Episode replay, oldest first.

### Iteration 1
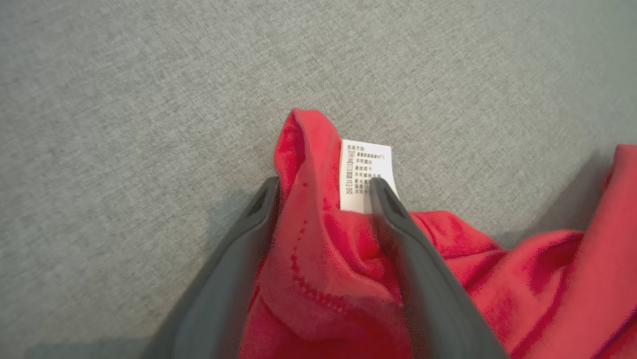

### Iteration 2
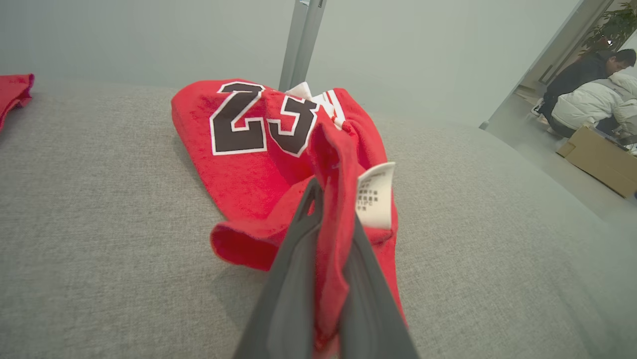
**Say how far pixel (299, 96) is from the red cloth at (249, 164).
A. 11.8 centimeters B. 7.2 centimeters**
B

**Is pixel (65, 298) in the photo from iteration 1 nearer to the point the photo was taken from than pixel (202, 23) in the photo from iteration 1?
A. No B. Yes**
B

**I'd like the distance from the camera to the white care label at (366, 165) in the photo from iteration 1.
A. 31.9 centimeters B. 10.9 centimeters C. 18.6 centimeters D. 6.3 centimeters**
B

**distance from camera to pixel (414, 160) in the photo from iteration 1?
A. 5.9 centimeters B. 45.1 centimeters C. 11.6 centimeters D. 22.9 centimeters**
C

